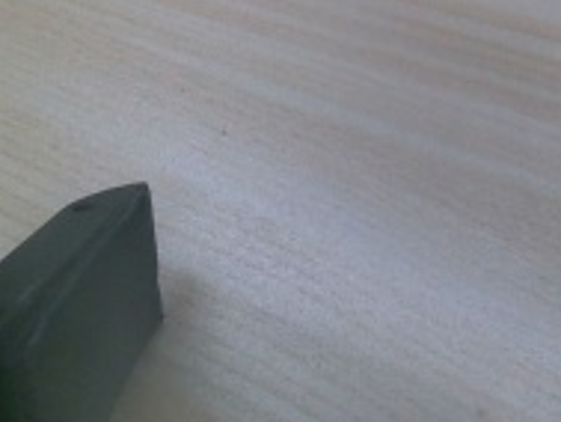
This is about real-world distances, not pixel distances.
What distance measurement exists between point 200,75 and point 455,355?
0.071 meters

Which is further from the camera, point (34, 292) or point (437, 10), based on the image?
point (437, 10)

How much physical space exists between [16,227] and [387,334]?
0.066 m

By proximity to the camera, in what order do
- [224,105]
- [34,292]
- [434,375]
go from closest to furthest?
[34,292] → [434,375] → [224,105]

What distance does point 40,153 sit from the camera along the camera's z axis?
0.124m

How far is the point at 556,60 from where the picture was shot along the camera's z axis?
4.74 inches

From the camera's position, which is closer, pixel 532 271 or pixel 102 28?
pixel 532 271

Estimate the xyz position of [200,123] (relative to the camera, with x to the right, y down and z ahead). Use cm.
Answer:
(-1.5, -1.7, 12.3)

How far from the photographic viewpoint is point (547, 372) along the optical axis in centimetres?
9.6

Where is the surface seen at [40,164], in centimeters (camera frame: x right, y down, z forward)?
(-4.3, -0.9, 12.2)

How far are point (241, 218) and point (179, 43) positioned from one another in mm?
42

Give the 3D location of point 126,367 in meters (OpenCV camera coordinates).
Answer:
(-0.019, 0.019, 0.084)

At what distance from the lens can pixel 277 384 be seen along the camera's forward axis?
100 millimetres

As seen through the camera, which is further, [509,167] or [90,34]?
[90,34]

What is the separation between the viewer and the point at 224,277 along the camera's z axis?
109mm

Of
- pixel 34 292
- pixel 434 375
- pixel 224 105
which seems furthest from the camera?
pixel 224 105

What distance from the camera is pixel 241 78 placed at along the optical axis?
4.97 inches

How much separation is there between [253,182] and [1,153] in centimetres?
4.7

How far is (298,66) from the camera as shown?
126mm

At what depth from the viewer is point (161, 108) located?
125 mm

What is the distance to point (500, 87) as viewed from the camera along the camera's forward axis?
0.391ft

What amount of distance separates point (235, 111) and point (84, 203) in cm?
4.4

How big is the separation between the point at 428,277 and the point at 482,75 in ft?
0.142
